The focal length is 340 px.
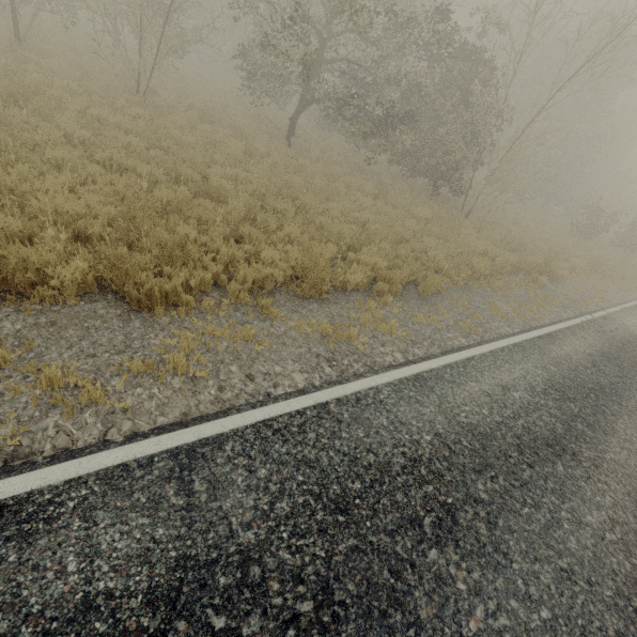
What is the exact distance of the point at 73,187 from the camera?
656cm

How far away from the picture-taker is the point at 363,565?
9.08ft

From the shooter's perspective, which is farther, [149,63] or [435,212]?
[149,63]

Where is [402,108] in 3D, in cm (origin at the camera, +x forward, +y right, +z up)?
(1625, 395, 989)

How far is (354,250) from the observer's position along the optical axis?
9019mm

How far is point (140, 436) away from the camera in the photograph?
10.3ft

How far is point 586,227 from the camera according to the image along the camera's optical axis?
24.9m

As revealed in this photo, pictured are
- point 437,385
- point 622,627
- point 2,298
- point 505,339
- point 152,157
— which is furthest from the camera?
point 152,157

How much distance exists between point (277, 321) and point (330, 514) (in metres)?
3.03

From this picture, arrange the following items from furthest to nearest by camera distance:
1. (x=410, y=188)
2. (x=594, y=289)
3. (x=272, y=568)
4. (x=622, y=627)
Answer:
(x=410, y=188) > (x=594, y=289) > (x=622, y=627) > (x=272, y=568)

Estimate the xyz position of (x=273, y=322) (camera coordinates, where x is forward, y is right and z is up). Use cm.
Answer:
(536, -71, -6)

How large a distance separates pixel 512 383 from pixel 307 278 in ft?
13.1

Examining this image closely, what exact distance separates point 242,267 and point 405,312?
351 centimetres

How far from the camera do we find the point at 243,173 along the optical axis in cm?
971

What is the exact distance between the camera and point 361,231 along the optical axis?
9120mm

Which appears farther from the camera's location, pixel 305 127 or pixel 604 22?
pixel 604 22

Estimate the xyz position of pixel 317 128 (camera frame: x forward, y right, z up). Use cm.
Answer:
(2323, -4, 1278)

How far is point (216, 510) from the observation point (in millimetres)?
2766

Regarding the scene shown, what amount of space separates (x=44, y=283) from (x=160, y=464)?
3.00m

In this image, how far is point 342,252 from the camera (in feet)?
28.5

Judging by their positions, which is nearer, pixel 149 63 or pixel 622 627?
pixel 622 627

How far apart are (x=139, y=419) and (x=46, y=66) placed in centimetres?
1566
